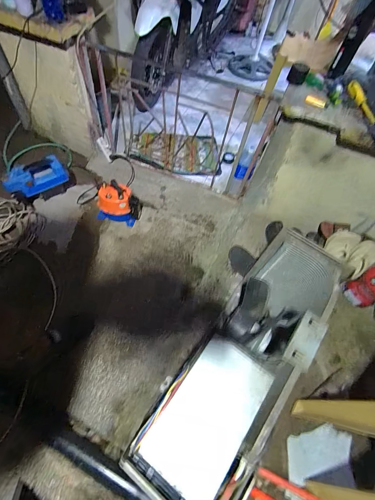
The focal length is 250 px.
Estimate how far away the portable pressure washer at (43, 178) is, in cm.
140.3
